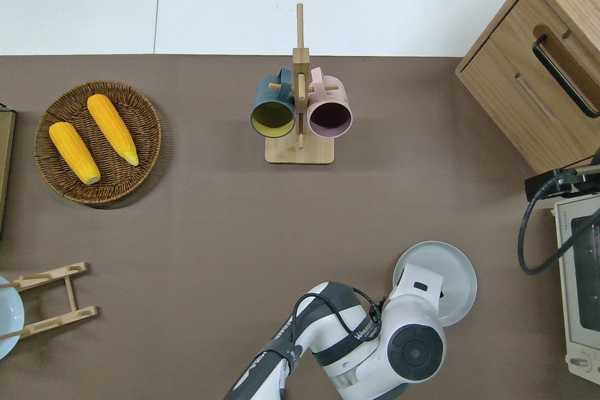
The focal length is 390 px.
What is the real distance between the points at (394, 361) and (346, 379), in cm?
8.3
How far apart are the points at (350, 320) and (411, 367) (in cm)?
9.9
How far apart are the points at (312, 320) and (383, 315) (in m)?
0.141
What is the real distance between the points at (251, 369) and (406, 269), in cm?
29.5
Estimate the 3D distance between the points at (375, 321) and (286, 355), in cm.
29.6
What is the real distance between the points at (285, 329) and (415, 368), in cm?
16.9
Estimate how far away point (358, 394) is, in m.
0.516
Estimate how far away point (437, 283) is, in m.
0.618
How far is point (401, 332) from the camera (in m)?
0.480
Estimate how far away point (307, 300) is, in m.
0.549
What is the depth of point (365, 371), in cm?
50.7
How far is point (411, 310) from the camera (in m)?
0.515
